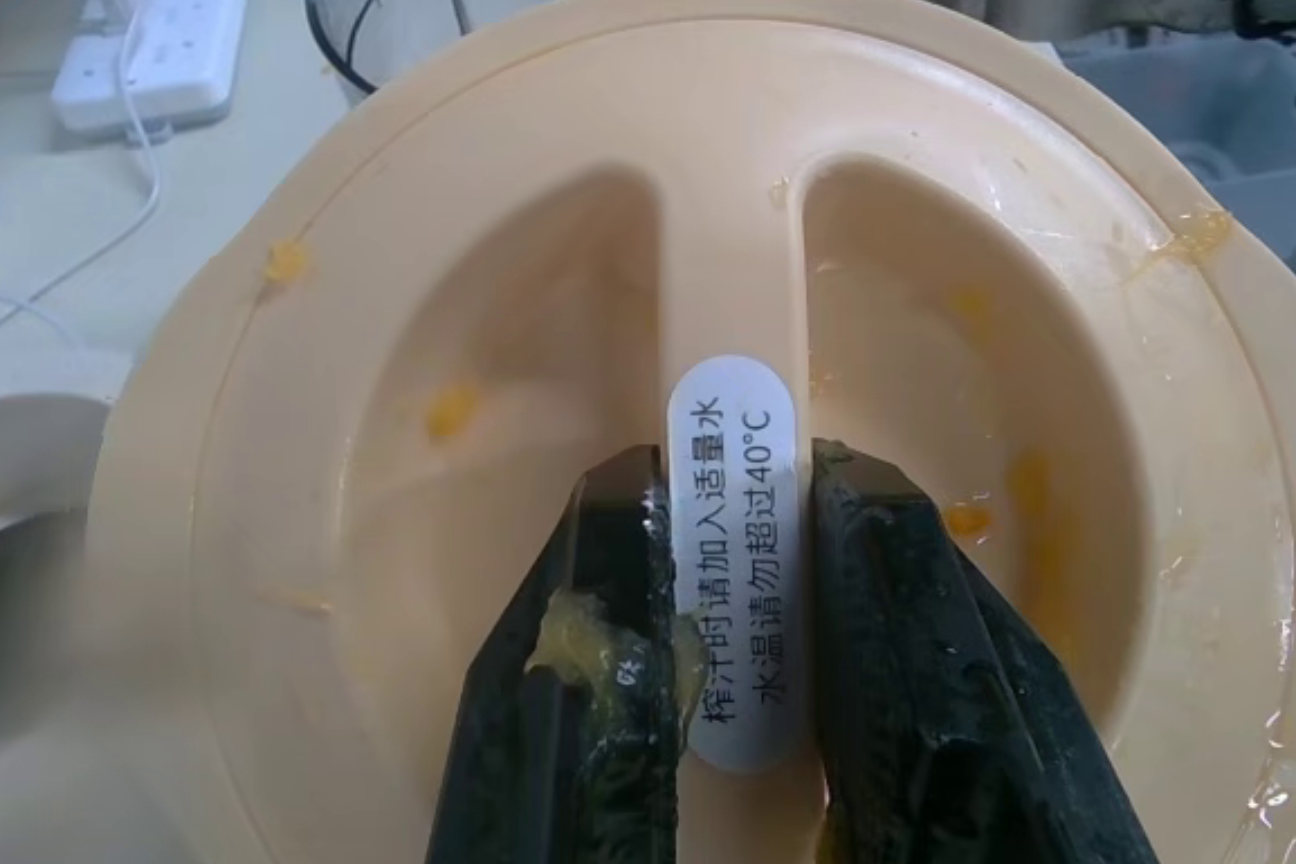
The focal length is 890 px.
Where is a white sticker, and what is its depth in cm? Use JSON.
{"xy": [731, 411], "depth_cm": 9.2}
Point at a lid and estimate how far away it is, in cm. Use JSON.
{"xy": [827, 180], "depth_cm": 10.9}
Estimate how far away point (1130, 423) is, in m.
0.10
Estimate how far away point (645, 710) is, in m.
0.06
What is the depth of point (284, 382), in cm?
10.5
